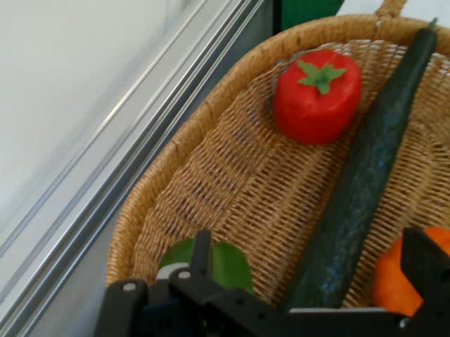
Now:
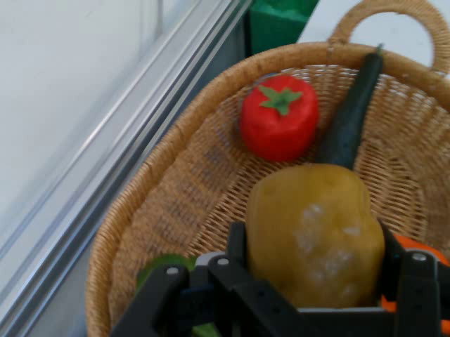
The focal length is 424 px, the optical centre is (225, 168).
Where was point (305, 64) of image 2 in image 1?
[348, 38]
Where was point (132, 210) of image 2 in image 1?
[156, 191]
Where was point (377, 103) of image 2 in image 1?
[423, 84]
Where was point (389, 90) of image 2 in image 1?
[439, 71]
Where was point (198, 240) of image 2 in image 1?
[222, 225]
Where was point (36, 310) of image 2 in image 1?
[52, 289]
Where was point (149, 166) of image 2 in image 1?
[176, 145]
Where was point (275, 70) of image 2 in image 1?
[315, 44]
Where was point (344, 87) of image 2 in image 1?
[389, 65]
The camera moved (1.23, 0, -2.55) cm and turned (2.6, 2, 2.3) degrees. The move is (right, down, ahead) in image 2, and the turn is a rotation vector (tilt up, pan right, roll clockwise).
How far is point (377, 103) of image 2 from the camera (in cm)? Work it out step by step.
Match in image 1: (423, 84)
Lens distortion: small
With the camera's turn undone = (423, 84) rotated by (-2.6, -2, -2.3) degrees = (401, 98)
Disparity in x = 401 - 377 = 24 px
Pixels from centre = 401 - 225 = 176 px
Depth = (focal length · move right - pixels from centre · move ahead) / disparity = (424 · 1.23 - 176 · (-2.55)) / 24 = (521.52 - (-448.8)) / 24 = 970.32 / 24 = 40.4 cm
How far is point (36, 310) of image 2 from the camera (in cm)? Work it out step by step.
Match in image 1: (52, 289)
Lens distortion: small
With the camera's turn undone = (52, 289) rotated by (-2.6, -2, -2.3) degrees = (37, 319)
Disparity in y = 319 - 310 = 9 px, too small to triangulate
Estimated depth ≈ 41.7 cm
